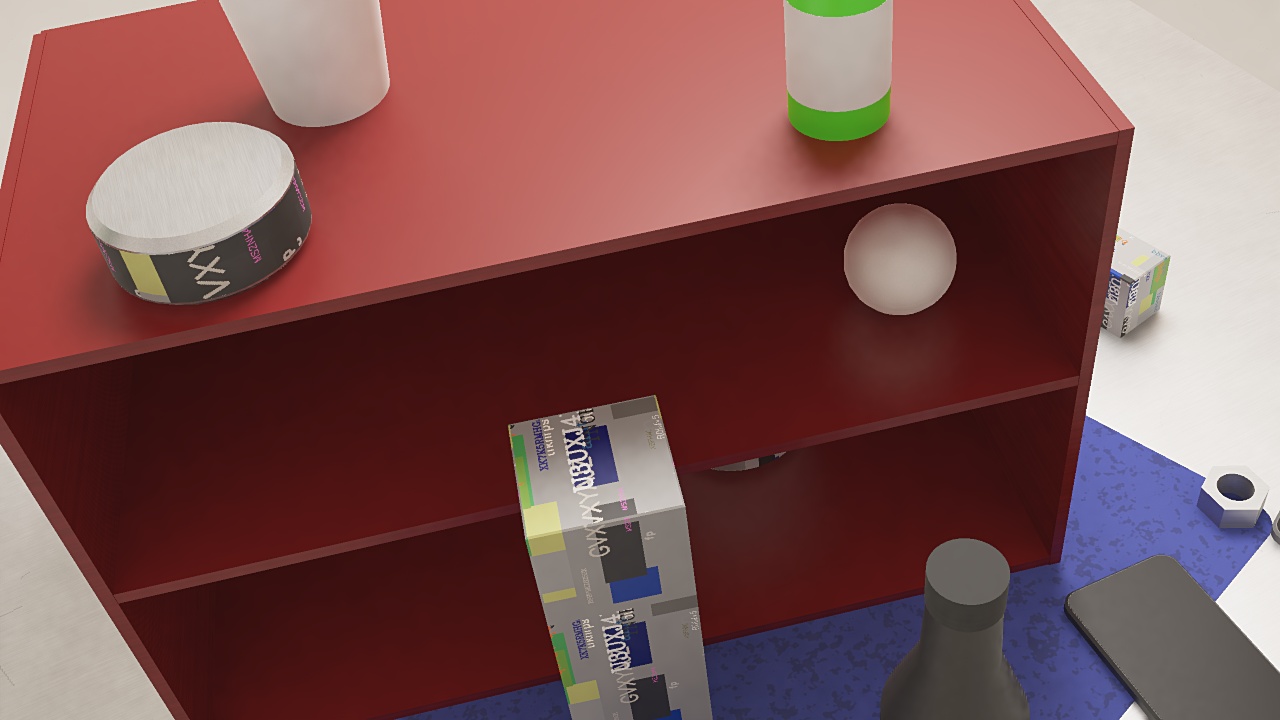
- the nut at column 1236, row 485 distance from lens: 80 cm
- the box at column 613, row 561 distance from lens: 59 cm
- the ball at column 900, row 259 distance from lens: 68 cm
